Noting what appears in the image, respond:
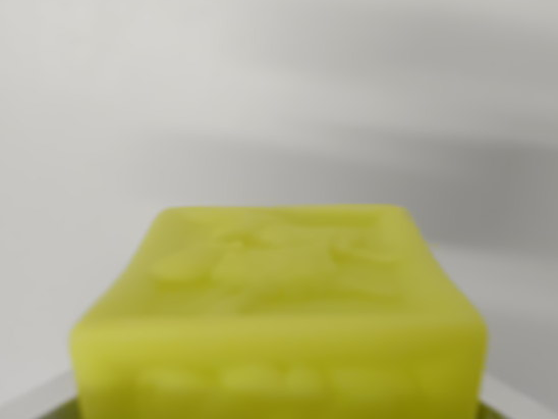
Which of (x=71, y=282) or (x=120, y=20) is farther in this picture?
(x=71, y=282)

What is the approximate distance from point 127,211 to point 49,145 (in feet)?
0.188

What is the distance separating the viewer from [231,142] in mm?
297

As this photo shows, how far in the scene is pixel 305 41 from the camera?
0.918 ft

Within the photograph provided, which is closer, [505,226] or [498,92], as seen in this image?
[498,92]

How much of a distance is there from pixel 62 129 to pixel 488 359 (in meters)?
0.299

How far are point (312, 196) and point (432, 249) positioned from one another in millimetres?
81

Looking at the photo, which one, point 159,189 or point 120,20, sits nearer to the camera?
point 120,20

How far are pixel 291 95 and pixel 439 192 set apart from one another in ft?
0.342

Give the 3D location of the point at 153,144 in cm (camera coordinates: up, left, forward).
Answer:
(3.8, 7.2, 29.8)

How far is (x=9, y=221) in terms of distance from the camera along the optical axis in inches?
12.31

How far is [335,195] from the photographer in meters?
0.306

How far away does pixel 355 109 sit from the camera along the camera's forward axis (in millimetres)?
291

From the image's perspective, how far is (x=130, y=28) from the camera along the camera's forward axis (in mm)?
279

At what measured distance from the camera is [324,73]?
0.935ft

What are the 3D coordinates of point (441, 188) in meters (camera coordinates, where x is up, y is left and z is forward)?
(0.013, -0.096, 0.304)

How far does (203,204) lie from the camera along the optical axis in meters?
0.308

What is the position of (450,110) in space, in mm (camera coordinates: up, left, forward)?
(56, -97, 290)

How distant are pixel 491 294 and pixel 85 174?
258 mm

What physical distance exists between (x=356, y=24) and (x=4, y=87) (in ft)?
0.647

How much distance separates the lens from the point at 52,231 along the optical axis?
1.032ft
